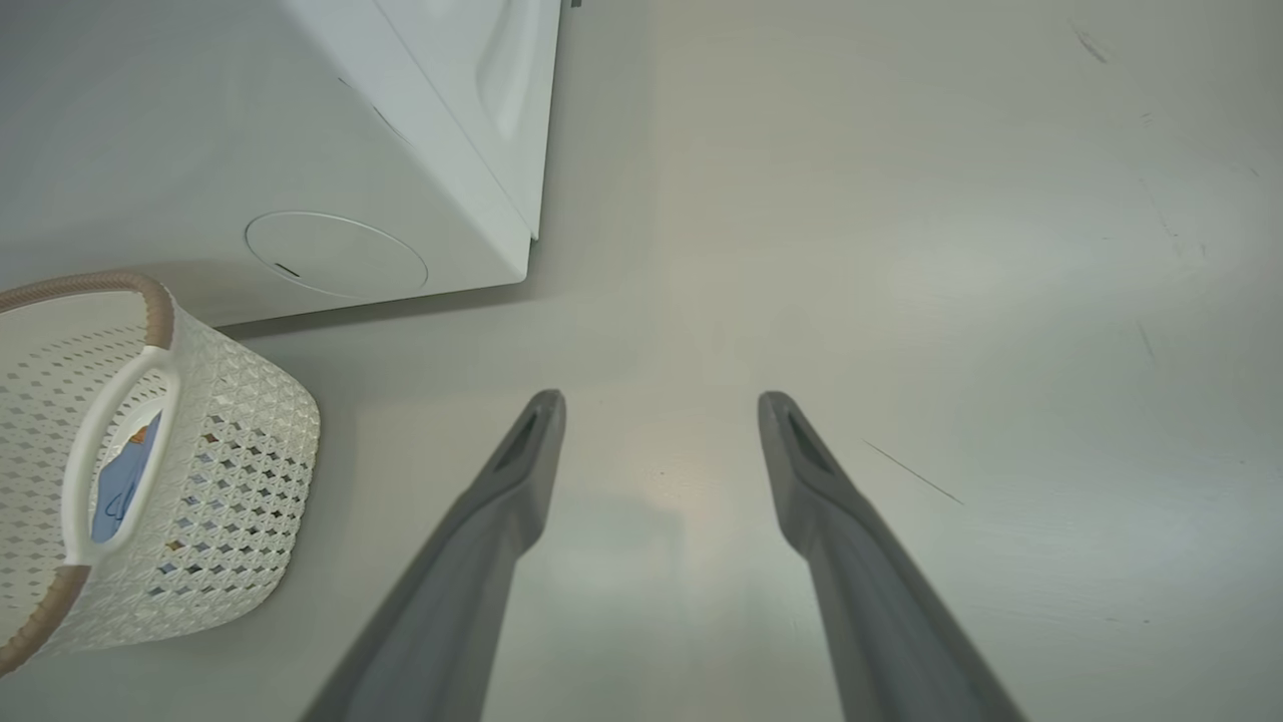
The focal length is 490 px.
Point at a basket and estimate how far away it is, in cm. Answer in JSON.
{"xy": [200, 472], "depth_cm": 29.5}
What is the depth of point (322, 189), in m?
0.284
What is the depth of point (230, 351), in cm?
33.4
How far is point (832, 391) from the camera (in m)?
0.332
